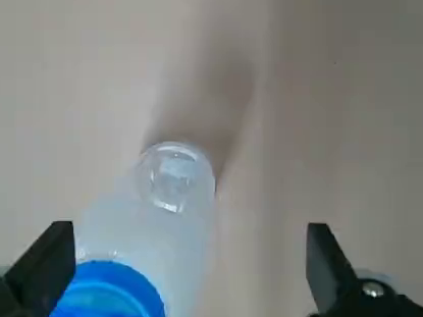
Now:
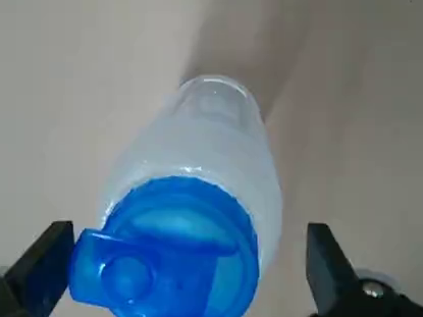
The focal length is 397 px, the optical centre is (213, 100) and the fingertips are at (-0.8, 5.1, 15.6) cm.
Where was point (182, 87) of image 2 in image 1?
[143, 154]
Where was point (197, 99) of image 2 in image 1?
[154, 164]
